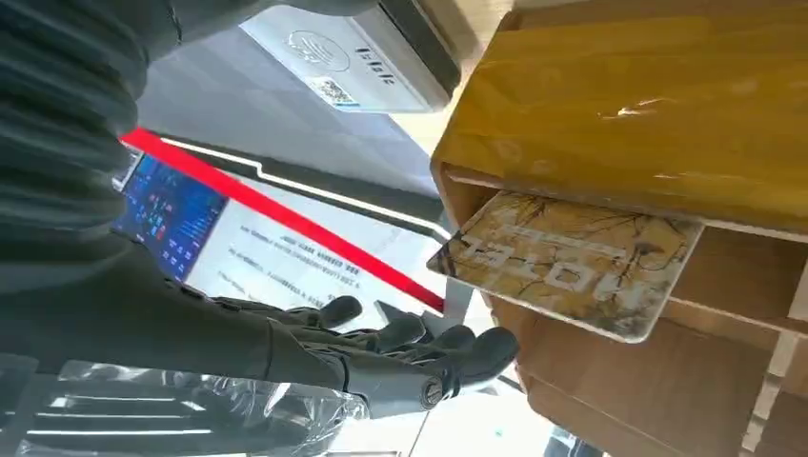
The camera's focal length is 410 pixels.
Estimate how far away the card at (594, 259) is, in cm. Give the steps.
Actual size ≈ 5.3 cm
Endpoints: (474, 216), (672, 288)
Size in pixels = √((672 - 474)² + (288 - 216)²) = 211 px
Distance from the camera = focal length · actual size / size in pixels = 410 · 5.3 / 211 = 10.3 cm
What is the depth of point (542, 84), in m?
0.130
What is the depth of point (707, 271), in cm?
11.1
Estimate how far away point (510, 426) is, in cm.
317.3
